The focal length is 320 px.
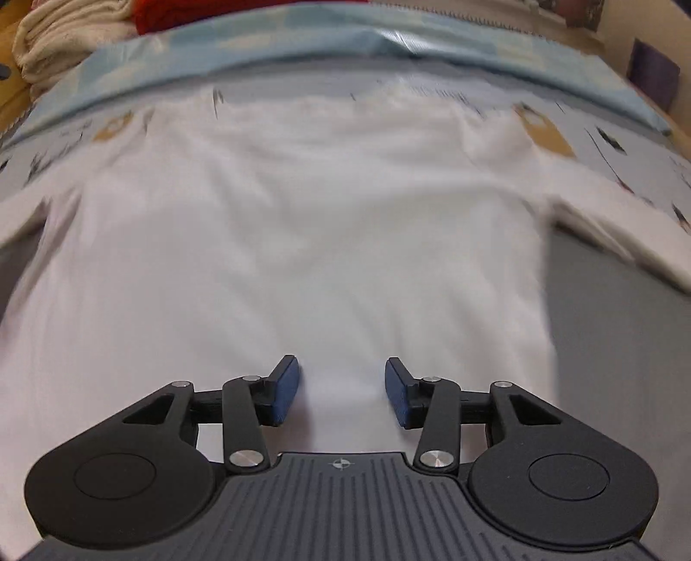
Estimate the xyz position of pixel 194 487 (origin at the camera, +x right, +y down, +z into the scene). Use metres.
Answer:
(-0.026, 0.036, 0.046)

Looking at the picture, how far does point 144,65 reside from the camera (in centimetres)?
48.3

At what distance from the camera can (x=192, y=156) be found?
0.295m

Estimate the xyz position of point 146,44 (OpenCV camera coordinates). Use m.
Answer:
(-0.478, -0.605, 0.509)

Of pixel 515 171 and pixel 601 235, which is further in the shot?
pixel 515 171

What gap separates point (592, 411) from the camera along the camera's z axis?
0.145m

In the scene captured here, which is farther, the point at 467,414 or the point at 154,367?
the point at 154,367

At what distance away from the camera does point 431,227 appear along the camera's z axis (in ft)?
0.737

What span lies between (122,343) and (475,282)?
0.234 meters

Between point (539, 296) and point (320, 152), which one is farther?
point (320, 152)

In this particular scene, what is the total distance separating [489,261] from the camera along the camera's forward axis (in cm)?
20.7

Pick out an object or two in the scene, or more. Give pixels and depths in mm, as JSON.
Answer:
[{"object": "white soft knit shirt", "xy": [302, 225], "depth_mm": 225}]

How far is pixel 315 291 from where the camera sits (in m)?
0.196

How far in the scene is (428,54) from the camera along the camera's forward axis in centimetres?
44.2

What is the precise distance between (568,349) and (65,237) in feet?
1.437

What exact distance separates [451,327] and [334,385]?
0.248ft

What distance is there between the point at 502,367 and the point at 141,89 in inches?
28.47

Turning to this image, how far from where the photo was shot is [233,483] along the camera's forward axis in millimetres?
50
